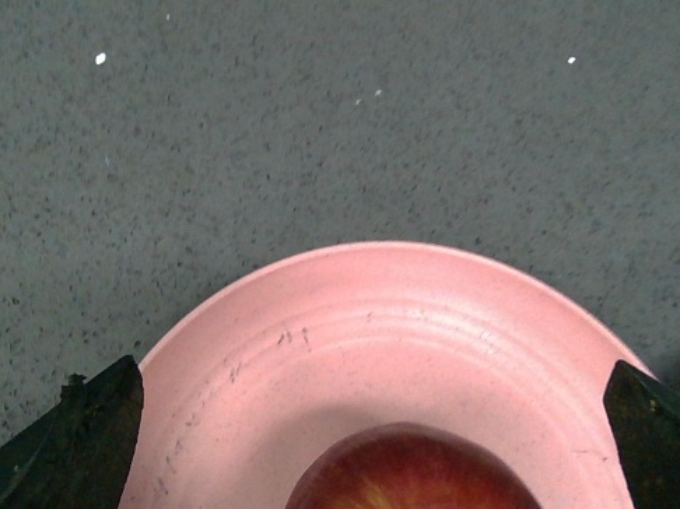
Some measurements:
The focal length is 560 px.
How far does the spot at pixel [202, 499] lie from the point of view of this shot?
Approx. 18.7 centimeters.
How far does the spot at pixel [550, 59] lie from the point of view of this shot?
Approx. 34.1 centimeters.
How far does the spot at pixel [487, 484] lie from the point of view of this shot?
Approx. 13.8 centimeters.
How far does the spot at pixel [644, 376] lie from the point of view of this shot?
Approx. 9.5 centimeters.
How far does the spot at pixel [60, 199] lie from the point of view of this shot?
Approx. 23.7 centimeters.
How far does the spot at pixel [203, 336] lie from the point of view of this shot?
Approx. 19.7 centimeters.
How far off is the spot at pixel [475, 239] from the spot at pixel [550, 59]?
Approx. 14.5 centimeters.
